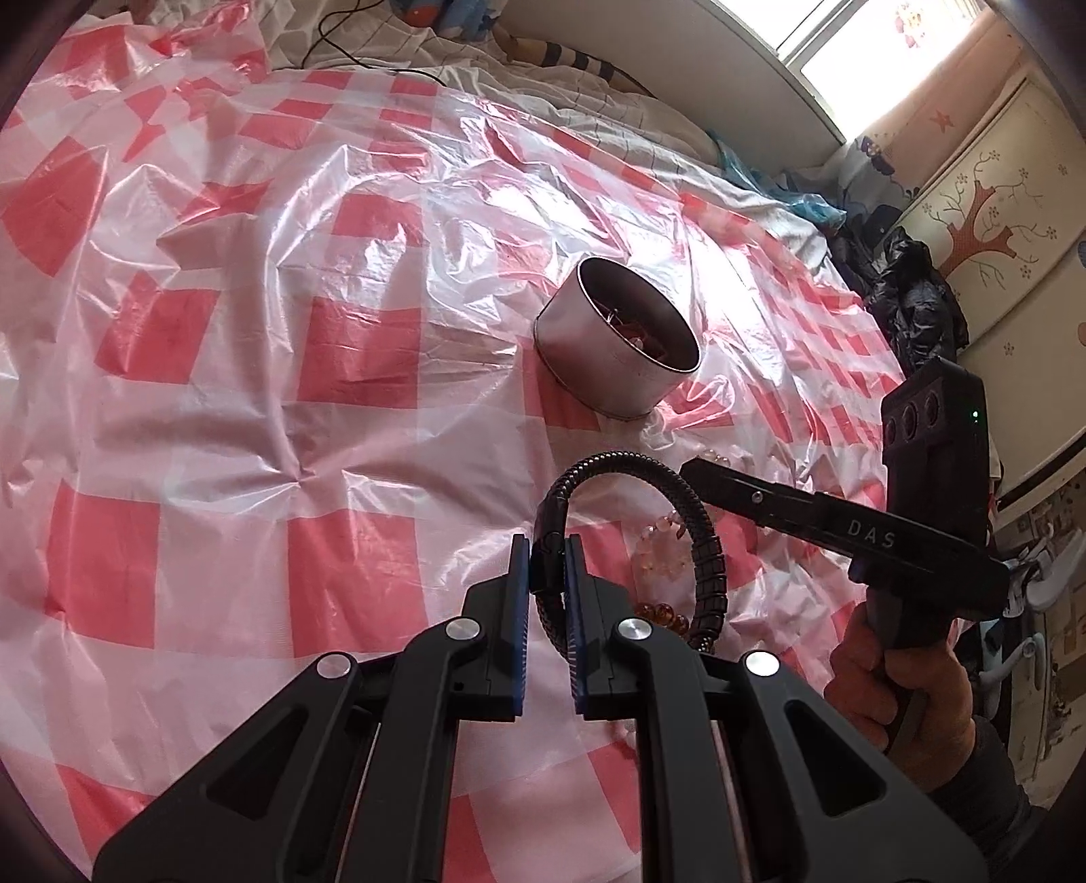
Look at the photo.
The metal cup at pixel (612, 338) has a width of 9 cm.
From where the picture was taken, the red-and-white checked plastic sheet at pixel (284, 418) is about 15 cm away.
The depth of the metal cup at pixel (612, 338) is 21 cm.
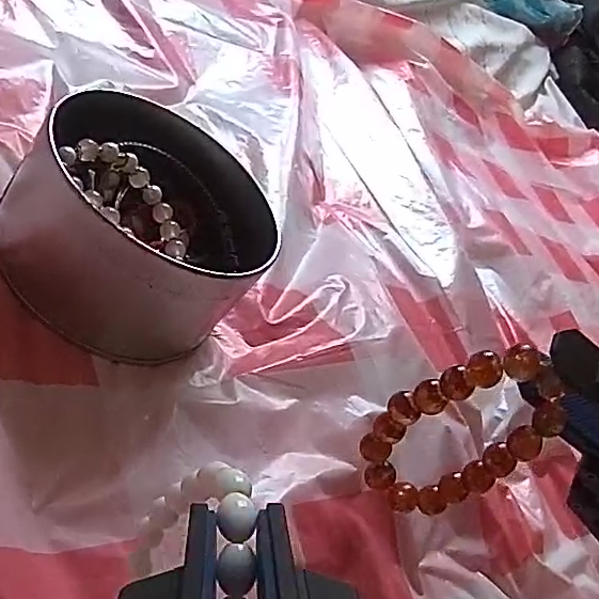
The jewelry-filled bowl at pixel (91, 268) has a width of 9 cm.
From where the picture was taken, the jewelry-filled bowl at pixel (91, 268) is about 20 cm away.
